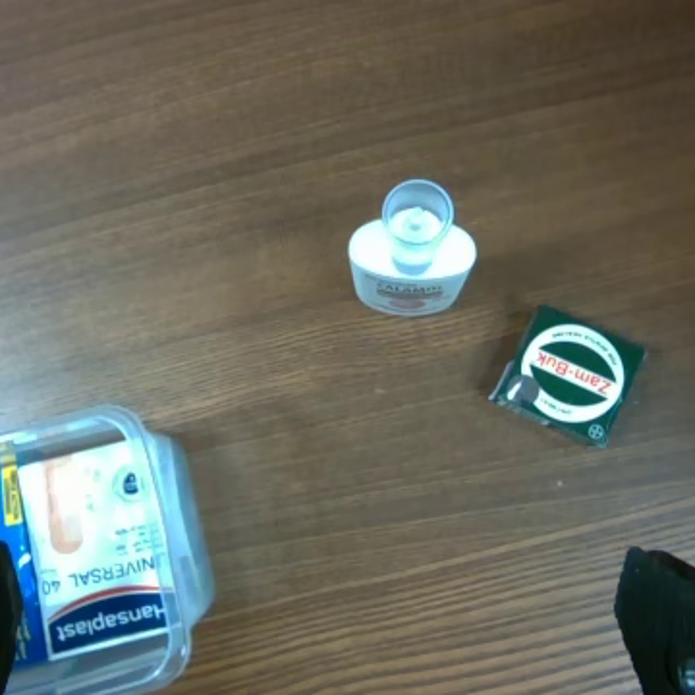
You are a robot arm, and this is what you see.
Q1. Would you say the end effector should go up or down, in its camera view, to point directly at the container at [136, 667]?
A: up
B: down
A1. B

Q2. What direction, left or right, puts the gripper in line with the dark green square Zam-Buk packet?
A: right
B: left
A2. A

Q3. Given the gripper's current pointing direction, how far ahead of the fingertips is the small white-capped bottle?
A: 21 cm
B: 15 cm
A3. A

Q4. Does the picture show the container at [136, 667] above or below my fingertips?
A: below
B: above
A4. A

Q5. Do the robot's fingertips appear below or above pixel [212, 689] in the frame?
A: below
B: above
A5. B

